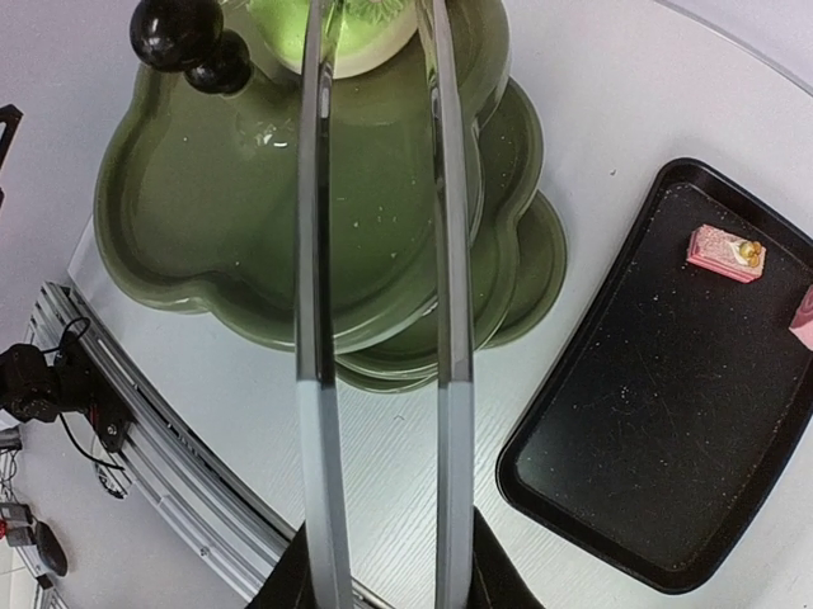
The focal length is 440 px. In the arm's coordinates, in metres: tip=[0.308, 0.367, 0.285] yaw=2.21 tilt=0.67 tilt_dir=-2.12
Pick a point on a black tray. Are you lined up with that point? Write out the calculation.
Black tray: at (656, 438)
Where the gripper would land, going straight down: (489, 410)
Gap right in the picture ≈ 0.148 m
Gap up in the picture ≈ -0.032 m
Picture right, in the arm's axes = (cos(yaw), sin(yaw)) = (cos(2.21), sin(2.21)) = (-0.597, 0.803)
Picture up, in the arm's axes = (-sin(yaw), cos(yaw)) = (-0.803, -0.597)
Move = gap right × picture right + gap up × picture up = 0.148 × (-0.597, 0.803) + (-0.032) × (-0.803, -0.597) = (-0.063, 0.138) m
New position = tip + move = (0.308, 0.367) + (-0.063, 0.138) = (0.245, 0.505) m
Distance to move = √((-0.063)² + 0.138²) = 0.152 m
Lined up (within 0.02 m)? 0.152 ≥ 0.02, so no
